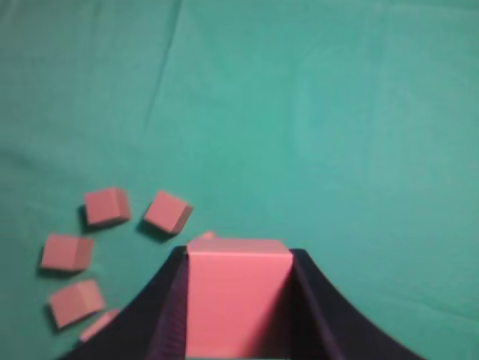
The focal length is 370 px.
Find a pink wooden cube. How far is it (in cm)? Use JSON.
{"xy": [80, 299], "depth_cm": 31.4}
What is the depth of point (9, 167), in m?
0.39
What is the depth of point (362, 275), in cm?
32.9
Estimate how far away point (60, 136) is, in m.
0.40
